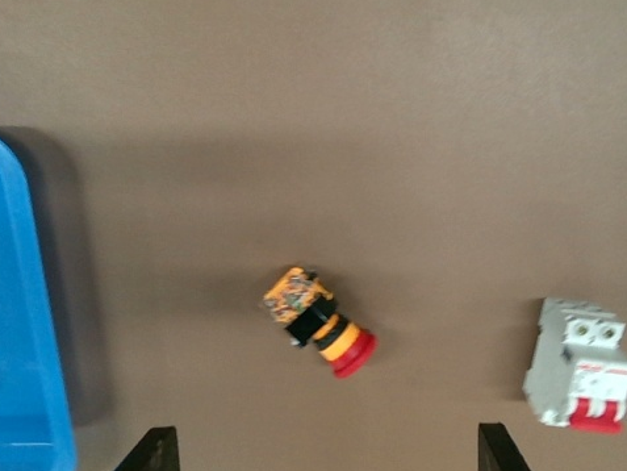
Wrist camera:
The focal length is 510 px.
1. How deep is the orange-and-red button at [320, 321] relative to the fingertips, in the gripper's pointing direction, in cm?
16.5 cm.
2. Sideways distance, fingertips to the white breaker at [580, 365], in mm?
Right 142 mm.
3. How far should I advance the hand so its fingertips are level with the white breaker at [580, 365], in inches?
5.3 in.
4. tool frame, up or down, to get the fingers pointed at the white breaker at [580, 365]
Down.
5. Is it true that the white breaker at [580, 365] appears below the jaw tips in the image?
No.
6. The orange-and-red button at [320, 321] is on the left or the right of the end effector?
Left.
